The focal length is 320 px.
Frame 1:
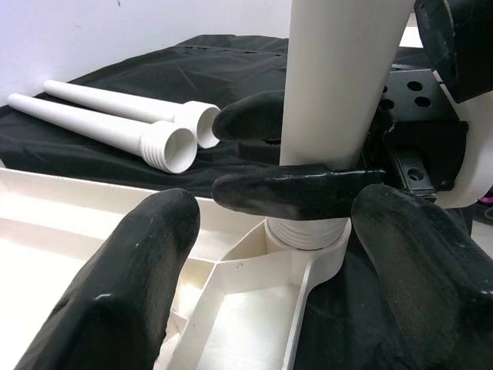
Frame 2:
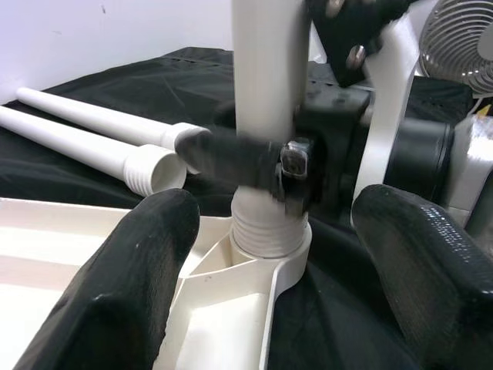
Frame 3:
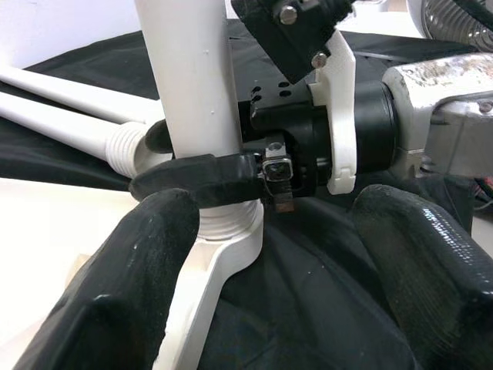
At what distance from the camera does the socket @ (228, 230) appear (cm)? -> 17.8 centimetres.
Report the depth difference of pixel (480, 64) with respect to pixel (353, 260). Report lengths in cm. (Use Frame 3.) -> -6.6 centimetres.
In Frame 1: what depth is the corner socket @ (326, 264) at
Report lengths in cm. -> 18.5 centimetres.
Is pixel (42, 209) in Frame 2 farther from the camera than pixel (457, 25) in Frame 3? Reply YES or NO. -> NO.
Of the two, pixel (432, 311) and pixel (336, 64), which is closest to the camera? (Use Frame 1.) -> Pixel (432, 311).
